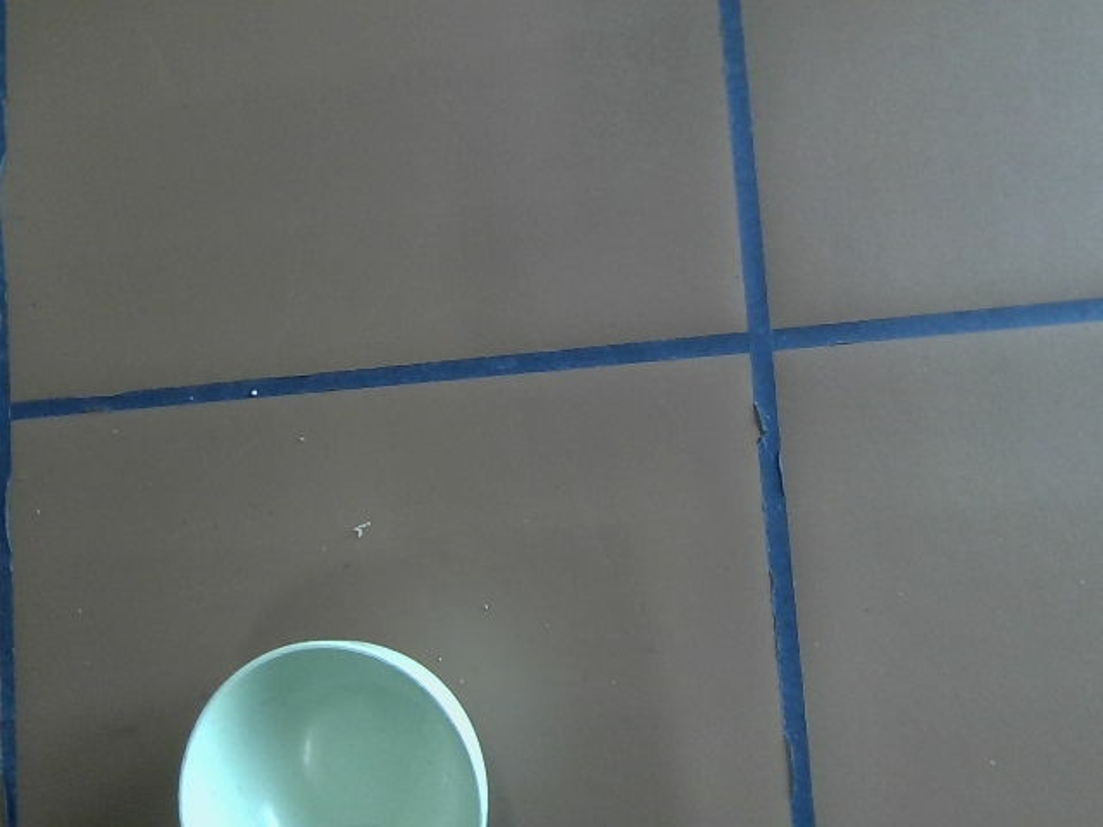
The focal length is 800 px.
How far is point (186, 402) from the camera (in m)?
0.41
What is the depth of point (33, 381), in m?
0.43
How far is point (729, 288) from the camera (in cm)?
37.3
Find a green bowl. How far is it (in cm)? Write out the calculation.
Location: (331, 733)
Edges: (192, 733), (474, 733)
Size in the image = 474 − 192 = 282 px
True size ≈ 12.2 cm
Distance from the camera = focal length × true size / size in the image = 800 × 12.2 / 282 = 34.6 cm
